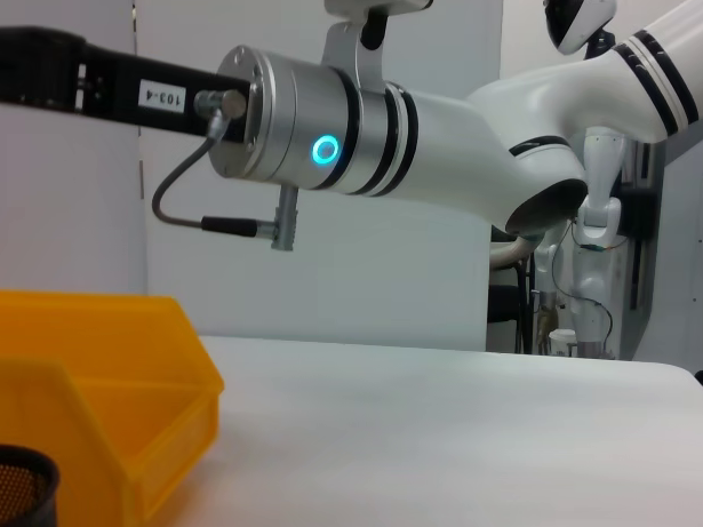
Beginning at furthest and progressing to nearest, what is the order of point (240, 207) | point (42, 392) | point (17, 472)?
1. point (240, 207)
2. point (42, 392)
3. point (17, 472)

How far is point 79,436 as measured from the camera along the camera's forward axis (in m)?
0.346

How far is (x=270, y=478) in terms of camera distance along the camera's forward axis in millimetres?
470

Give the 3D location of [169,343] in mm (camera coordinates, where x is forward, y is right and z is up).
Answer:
(467, -122, -54)

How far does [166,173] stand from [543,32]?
195.1 cm

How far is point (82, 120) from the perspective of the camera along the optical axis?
2.221 ft

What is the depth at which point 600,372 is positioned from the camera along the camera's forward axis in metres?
0.690

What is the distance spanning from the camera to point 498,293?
228.8 cm

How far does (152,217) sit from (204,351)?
382 mm

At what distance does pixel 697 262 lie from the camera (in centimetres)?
195.5

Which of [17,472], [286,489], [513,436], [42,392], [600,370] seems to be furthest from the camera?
[600,370]

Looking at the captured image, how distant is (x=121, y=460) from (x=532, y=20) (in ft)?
7.791

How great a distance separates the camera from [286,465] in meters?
0.488

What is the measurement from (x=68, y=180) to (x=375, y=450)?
0.385 meters

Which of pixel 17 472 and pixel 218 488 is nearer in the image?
pixel 17 472

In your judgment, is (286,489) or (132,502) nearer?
(132,502)

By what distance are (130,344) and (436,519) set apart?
0.228 m

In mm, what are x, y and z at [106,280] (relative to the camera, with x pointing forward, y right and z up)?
(741, -259, -18)

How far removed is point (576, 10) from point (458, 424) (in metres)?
1.703

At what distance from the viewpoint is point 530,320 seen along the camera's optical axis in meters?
2.285

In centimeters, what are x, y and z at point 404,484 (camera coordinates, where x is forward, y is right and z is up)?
(46.3, 3.5, -14.6)

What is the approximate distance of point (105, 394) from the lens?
473 mm
